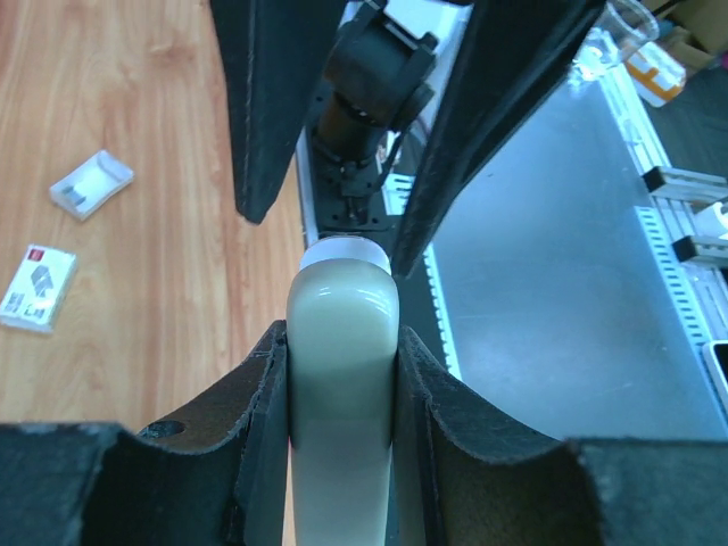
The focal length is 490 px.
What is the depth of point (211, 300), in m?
0.385
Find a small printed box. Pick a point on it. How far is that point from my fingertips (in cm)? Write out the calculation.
Where the fingertips would meet: pixel (344, 335), depth ≈ 14.9 cm
Small printed box: pixel (30, 306), depth ≈ 31.7 cm
Forward = object depth − fingertip depth = 31.7 − 14.9 = 16.8 cm
Right of the fingertips ≈ -20.6 cm
Down from the fingertips ≈ 0.1 cm
Straight-line distance = √(forward² + right² + down²) = √(16.8² + (-20.6)² + 0.1²) = 26.6 cm
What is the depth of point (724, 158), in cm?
258.2
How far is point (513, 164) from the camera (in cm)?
59.0
